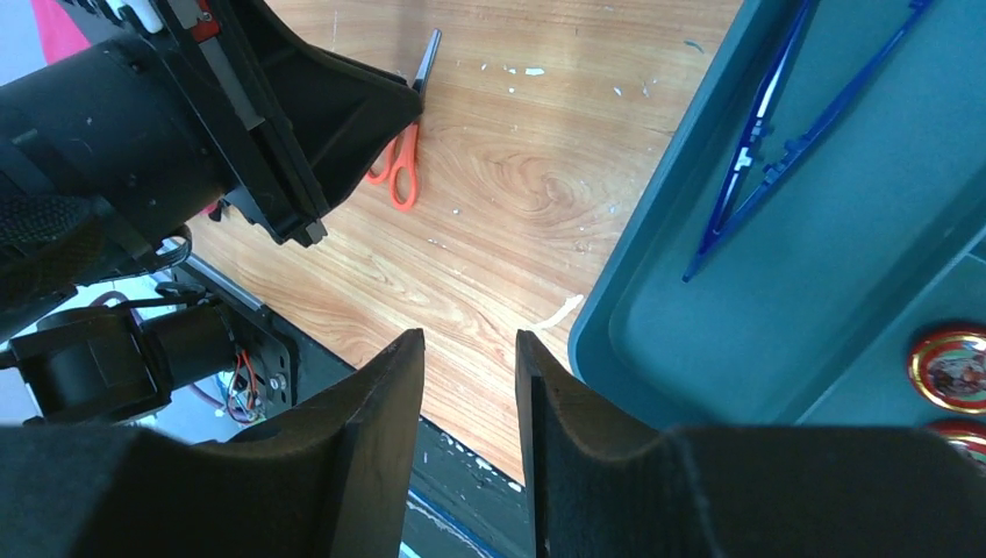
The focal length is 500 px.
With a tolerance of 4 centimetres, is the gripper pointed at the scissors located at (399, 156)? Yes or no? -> No.
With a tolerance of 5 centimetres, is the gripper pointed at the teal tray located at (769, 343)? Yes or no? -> No.
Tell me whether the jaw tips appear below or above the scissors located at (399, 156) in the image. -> Below.
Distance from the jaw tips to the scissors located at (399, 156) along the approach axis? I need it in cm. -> 14.1 centimetres.
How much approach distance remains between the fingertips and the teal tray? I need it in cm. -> 1.6 centimetres.
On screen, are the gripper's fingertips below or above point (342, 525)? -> Above.
